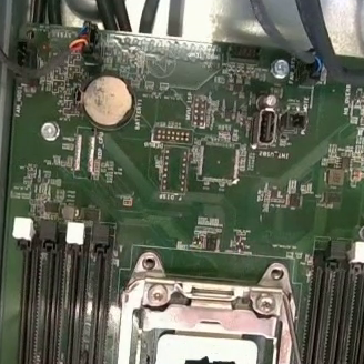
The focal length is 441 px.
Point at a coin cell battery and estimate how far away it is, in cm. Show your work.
Position in the image: (107, 103)
Edge pixels: (89, 83), (126, 119)
Size in pixels = √((126 − 89)² + (119 − 83)²) = 52 px
Physical size ≈ 2.1 cm
Distance from the camera = focal length × physical size / size in pixels = 441 × 2.1 / 52 = 17.8 cm
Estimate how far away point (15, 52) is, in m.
0.179
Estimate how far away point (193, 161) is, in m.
0.191
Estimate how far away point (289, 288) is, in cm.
19.5
